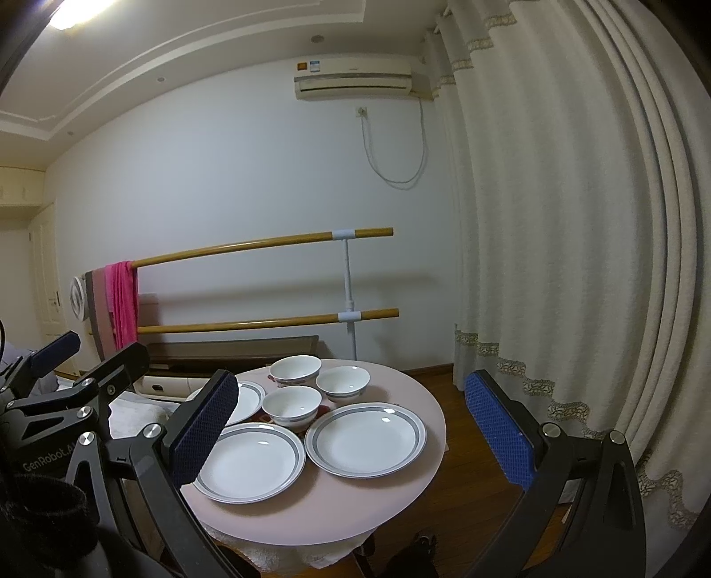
Of the spot at column 461, row 75 and the spot at column 374, row 327, which lies nearer to the camera?
1. the spot at column 461, row 75 2. the spot at column 374, row 327
Answer: 1.
If you stretched a string from the spot at column 398, row 203 straight to the spot at column 465, row 199, how long would it be?
1. 0.26 metres 2. 1.02 metres 3. 0.51 metres
Answer: 3.
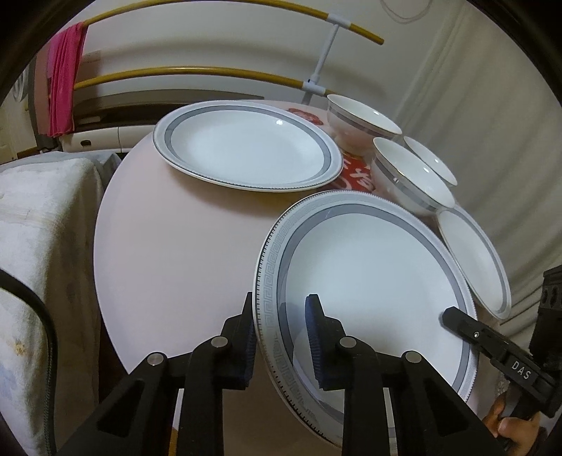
Of the spot at column 302, row 140 and the spot at column 165, row 143, which lies nearer to the camera?
1. the spot at column 302, row 140 2. the spot at column 165, row 143
Answer: 2.
If you stretched a string from the spot at column 364, row 157 straight to the spot at column 165, row 143, how long would it be?
1. 0.28 metres 2. 0.17 metres
Answer: 1.
